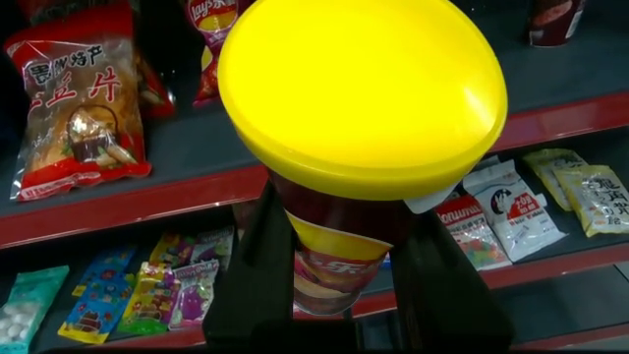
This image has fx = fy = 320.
Quick one: depth of the spot at column 520, row 29? -> Around 50.9 centimetres.
Which sits closer to the camera, the spot at column 66, row 220 or the spot at column 507, row 227, in this frame? -> I'd say the spot at column 66, row 220.
How far does the camera sit from the spot at column 592, row 229? -> Somewhere near 67.4 centimetres.
Compare the spot at column 215, row 150 with the spot at column 550, row 230: which one is closer to the camera? -> Should be the spot at column 215, row 150.
